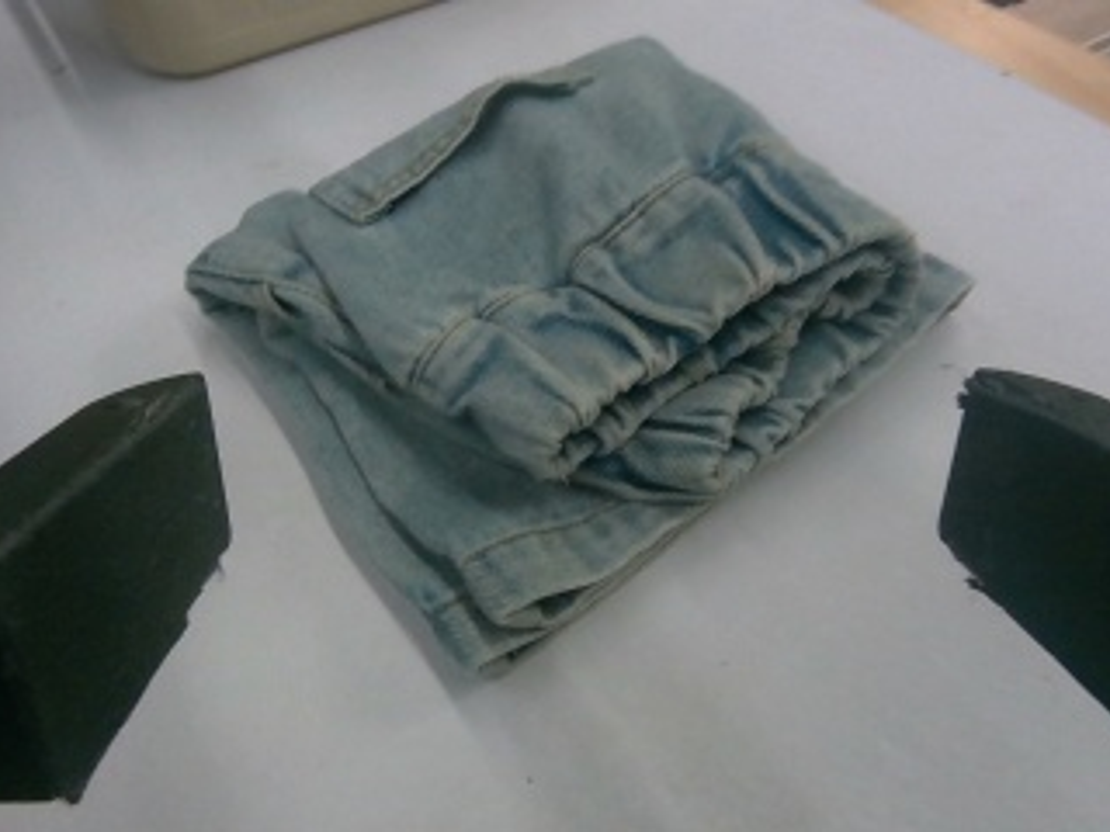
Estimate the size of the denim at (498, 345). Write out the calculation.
Actual span ≈ 17.0 cm
Edges: (317, 491), (769, 128)
Span in the image = √((769 - 317)² + (491 - 128)²) = 580 px
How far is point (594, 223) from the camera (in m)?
0.211
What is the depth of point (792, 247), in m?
0.195
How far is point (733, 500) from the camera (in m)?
0.218
